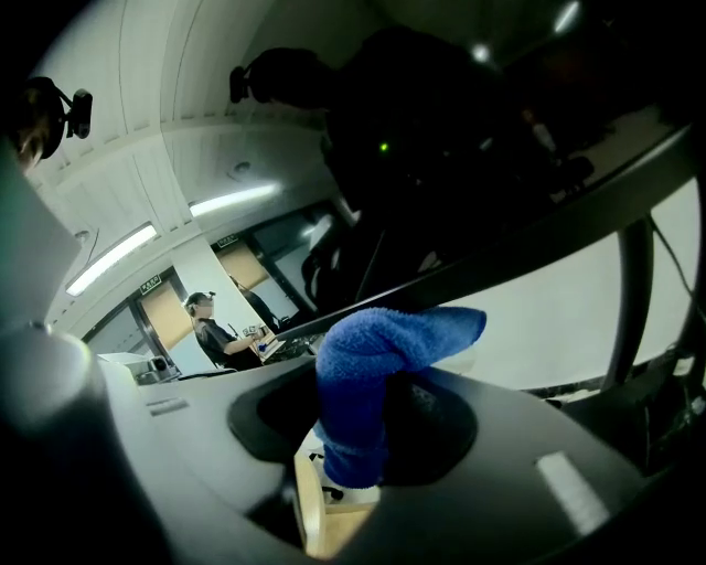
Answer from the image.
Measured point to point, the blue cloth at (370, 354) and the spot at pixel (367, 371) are 9mm apart.
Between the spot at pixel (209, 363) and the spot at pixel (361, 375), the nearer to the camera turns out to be the spot at pixel (361, 375).
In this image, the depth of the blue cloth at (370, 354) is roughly 79mm.
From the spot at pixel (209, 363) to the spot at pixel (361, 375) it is 2930mm.
